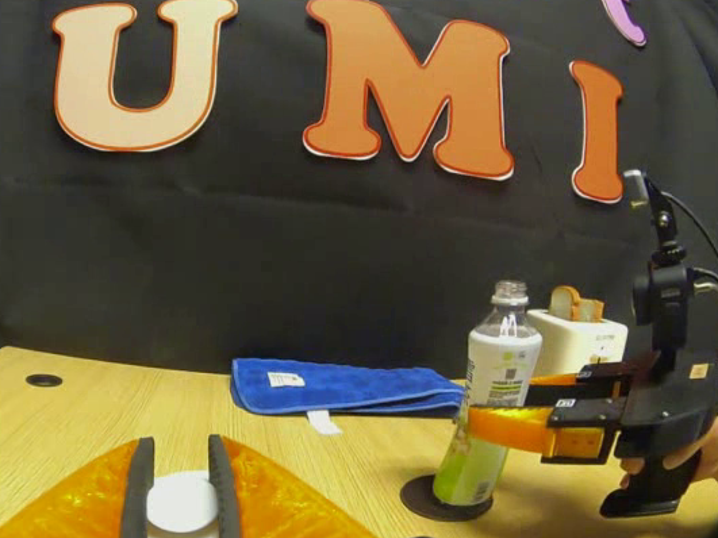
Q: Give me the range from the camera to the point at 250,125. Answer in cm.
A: Approximately 63.2 cm.
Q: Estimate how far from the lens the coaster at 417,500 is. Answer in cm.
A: Approximately 38.0 cm.
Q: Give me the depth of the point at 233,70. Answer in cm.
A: Approximately 60.8 cm.
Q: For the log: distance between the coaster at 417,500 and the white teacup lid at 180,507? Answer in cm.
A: Approximately 35.8 cm.
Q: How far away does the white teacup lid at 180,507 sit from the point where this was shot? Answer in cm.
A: Approximately 9.6 cm.
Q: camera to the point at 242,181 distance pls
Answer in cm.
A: Approximately 64.5 cm.
